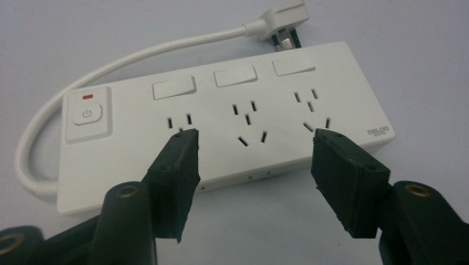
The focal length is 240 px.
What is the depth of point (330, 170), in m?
0.084
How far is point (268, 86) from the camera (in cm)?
17.0
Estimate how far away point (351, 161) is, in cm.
7.4
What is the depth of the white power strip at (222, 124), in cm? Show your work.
Real size ≈ 21.1 cm
Edges: (61, 154), (374, 97)
Apparent size = √((374 - 61)² + (154 - 97)²) = 318 px
Depth = focal length × real size / apparent size = 240 × 21.1 / 318 = 15.9 cm
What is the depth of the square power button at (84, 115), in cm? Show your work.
Real size ≈ 3.1 cm
Edges: (64, 116), (110, 114)
Apparent size = √((110 - 64)² + (116 - 114)²) = 46 px
Depth = focal length × real size / apparent size = 240 × 3.1 / 46 = 16.2 cm
